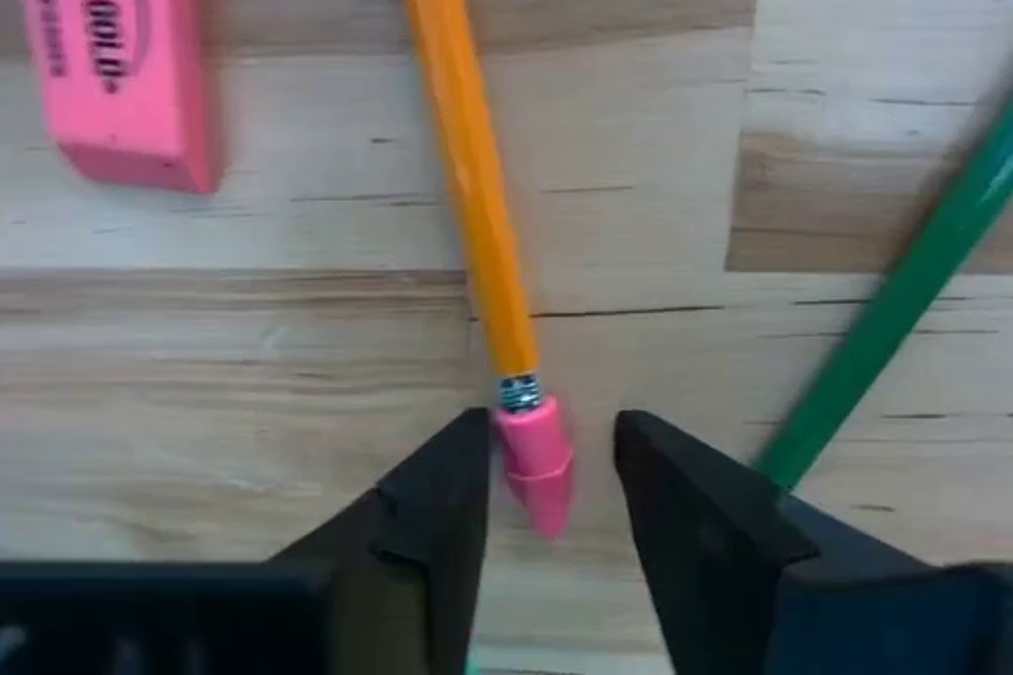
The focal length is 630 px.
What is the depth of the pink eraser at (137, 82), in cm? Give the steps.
Real size: about 2.4 cm
Opposite edges: (43, 91), (213, 75)
Size in the image = sqrt((213 - 43)^2 + (91 - 75)^2) = 171 px
Distance = focal length * real size / size in the image = 630 * 2.4 / 171 = 8.8 cm
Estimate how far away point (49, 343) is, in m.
0.11
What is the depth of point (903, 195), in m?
0.08
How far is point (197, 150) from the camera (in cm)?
9.1
